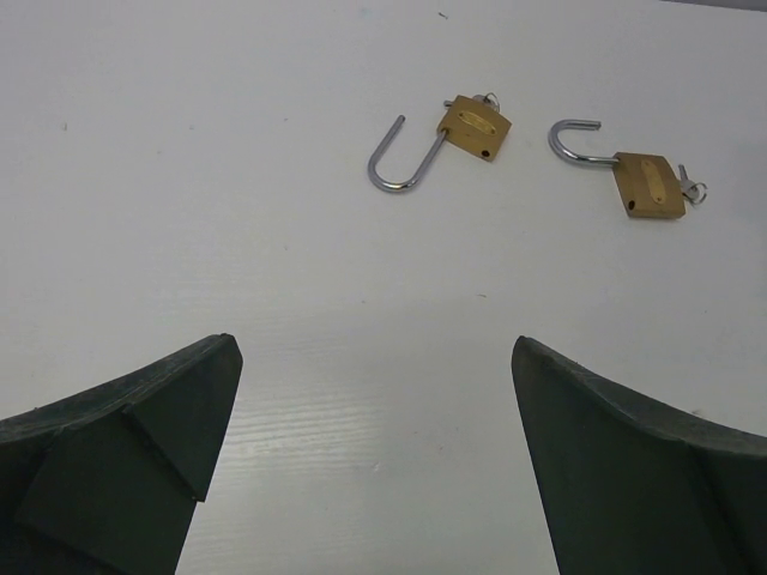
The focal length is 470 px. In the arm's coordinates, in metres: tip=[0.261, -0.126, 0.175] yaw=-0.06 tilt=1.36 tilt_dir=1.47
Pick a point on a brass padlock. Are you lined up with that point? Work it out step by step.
Brass padlock: at (651, 191)
Spot straight below the gripper: (335, 433)
Error right in the picture ≈ 0.262 m
Error up in the picture ≈ 0.214 m
Picture right, in the arm's axes = (cos(yaw), sin(yaw)) = (cos(-0.06), sin(-0.06)) = (0.998, -0.060)
Picture up, in the arm's axes = (-sin(yaw), cos(yaw)) = (0.060, 0.998)
Move = error right × picture right + error up × picture up = 0.262 × (0.998, -0.060) + 0.214 × (0.060, 0.998) = (0.274, 0.198) m
Goal = tip + move = (0.261, -0.126) + (0.274, 0.198) = (0.535, 0.072) m
Length of the move = √(0.274² + 0.198²) = 0.338 m
Lined up (within 0.02 m)? 0.338 ≥ 0.02, so no
